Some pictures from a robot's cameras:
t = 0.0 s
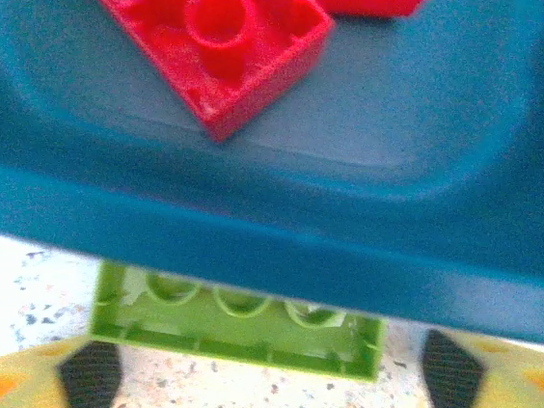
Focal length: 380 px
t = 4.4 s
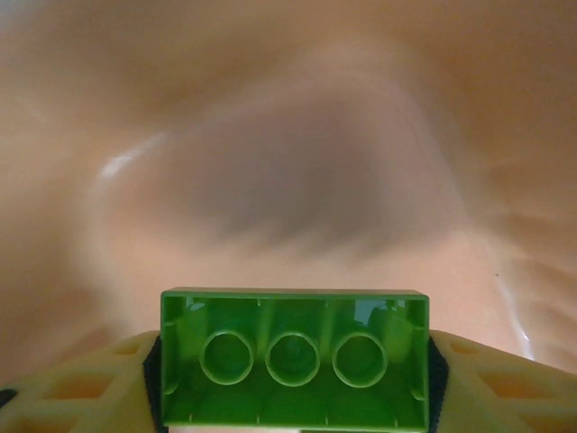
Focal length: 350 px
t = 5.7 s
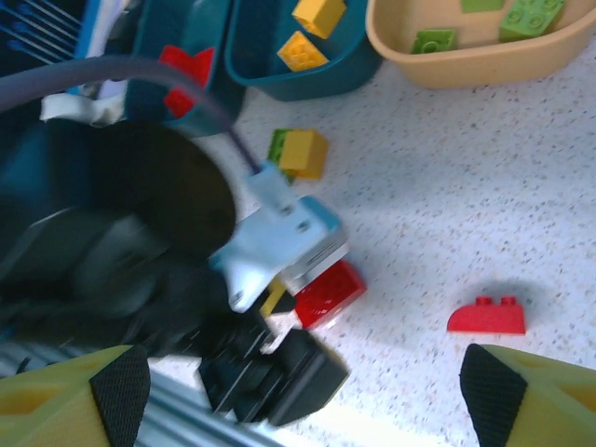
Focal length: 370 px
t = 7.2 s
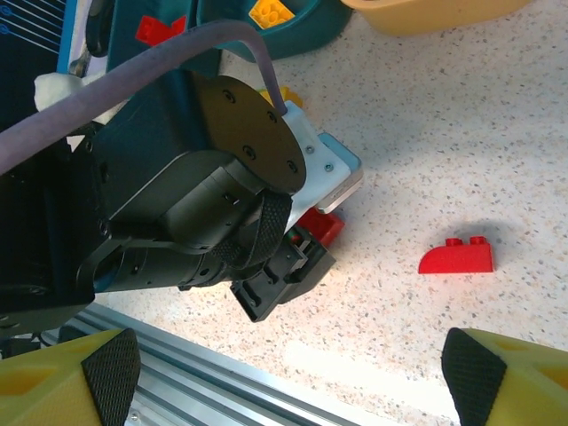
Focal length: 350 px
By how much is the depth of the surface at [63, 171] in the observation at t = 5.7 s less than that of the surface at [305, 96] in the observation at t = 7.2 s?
26 cm
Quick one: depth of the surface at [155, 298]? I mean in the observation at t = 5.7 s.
16 cm
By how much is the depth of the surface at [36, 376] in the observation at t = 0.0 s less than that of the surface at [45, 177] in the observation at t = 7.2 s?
8 cm
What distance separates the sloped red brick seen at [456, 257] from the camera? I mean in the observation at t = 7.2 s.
24 cm
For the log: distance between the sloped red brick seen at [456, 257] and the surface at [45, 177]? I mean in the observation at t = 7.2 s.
24 cm
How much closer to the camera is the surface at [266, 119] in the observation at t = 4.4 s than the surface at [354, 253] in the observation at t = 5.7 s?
22 cm
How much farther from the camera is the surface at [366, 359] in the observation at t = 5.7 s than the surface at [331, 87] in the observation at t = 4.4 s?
20 cm
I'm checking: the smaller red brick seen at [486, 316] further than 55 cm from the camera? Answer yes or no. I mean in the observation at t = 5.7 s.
No
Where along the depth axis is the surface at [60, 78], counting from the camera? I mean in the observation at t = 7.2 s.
61 cm
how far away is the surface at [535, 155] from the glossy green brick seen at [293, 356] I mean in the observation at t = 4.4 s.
9 cm
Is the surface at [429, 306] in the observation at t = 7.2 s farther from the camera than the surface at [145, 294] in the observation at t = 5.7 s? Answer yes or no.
Yes
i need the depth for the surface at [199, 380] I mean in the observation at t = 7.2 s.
40 cm
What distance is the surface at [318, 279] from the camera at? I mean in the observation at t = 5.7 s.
32 cm
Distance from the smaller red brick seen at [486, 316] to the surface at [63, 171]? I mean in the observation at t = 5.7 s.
25 cm
